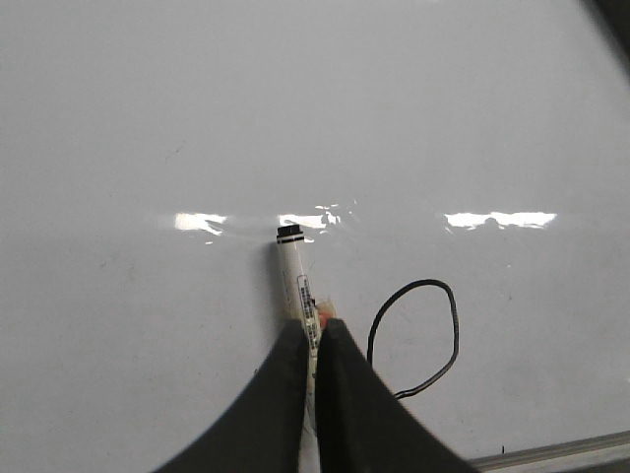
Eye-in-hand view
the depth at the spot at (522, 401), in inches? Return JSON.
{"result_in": 12.9}

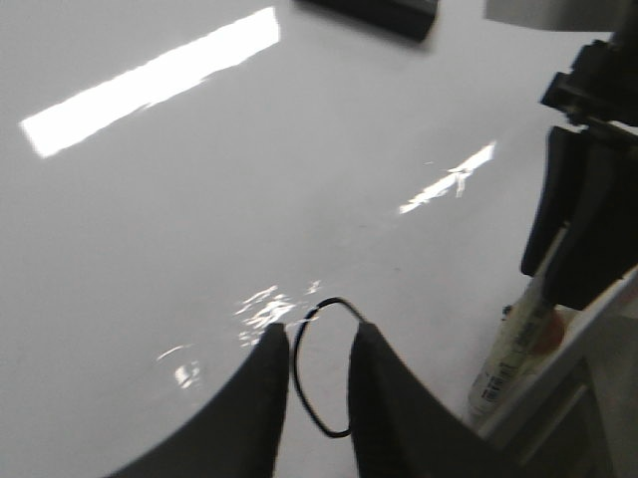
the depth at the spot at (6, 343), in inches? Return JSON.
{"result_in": 10.8}

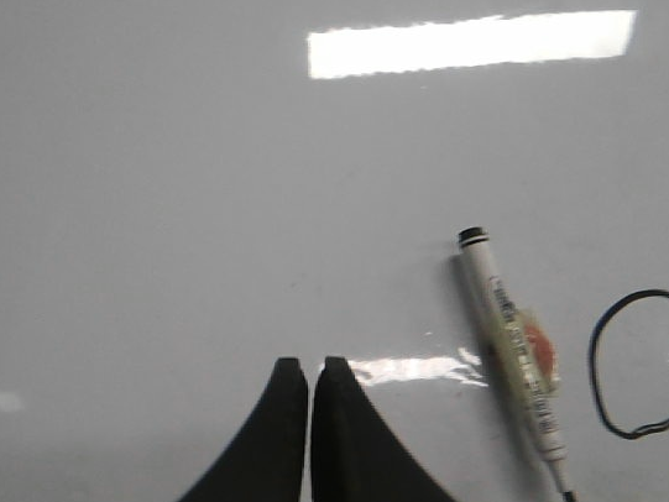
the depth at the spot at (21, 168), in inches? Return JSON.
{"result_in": 13.3}

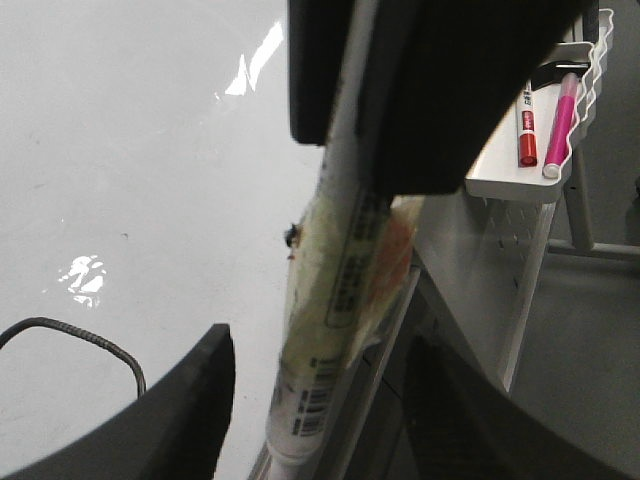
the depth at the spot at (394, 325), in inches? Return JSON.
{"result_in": 15.0}

